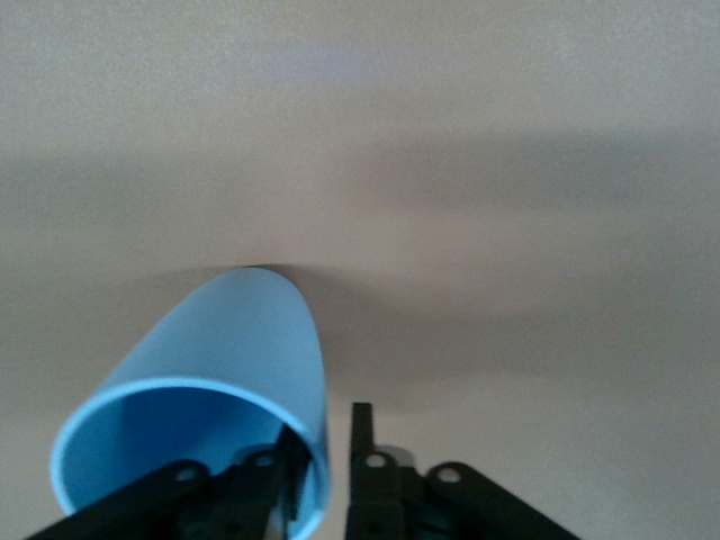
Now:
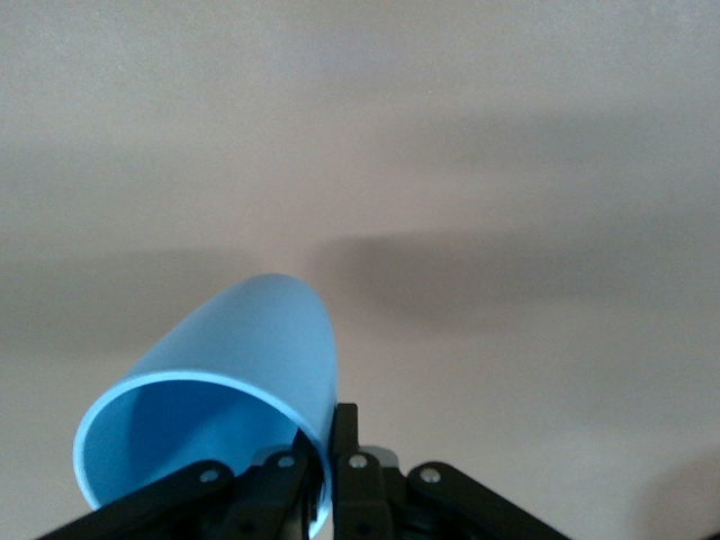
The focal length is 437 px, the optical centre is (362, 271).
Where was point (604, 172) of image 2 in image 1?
[675, 133]
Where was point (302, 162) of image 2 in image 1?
[210, 100]
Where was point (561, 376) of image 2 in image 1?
[593, 435]
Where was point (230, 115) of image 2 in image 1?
[95, 18]
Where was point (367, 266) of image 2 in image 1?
[312, 265]
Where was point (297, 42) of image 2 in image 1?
out of view
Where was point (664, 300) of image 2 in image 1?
out of view
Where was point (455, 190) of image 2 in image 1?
[444, 153]
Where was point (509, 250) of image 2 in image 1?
[524, 249]
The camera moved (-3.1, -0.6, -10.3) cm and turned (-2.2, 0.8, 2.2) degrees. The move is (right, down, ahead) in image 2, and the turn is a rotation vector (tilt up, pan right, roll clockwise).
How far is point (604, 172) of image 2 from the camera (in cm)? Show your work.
Same point in image 1: (675, 133)
Lens distortion: small
Without the rotation = (675, 133) rotated by (2.2, -0.8, -2.2) degrees = (664, 104)
Parallax in y = 104 - 172 = -68 px
Pixels from centre = 104 - 271 = -167 px
Depth = (focal length * move down - pixels from centre * move ahead) / parallax = (437 * (-0.6) - (-167) * (-10.3)) / (-68) = (-262.2 - 1720.1) / (-68) = -1982.3 / (-68) = 29.2 cm
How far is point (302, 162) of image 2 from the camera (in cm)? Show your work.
Same point in image 1: (210, 100)
Lens distortion: small
Without the rotation = (210, 100) rotated by (2.2, -0.8, -2.2) degrees = (194, 86)
Parallax in x = 194 - 302 = -108 px
Pixels from centre = 194 - 362 = -168 px
Depth = (focal length * move right - pixels from centre * move ahead) / parallax = (437 * (-3.1) - (-168) * (-10.3)) / (-108) = (-1354.7 - 1730.4) / (-108) = -3085.1 / (-108) = 28.6 cm
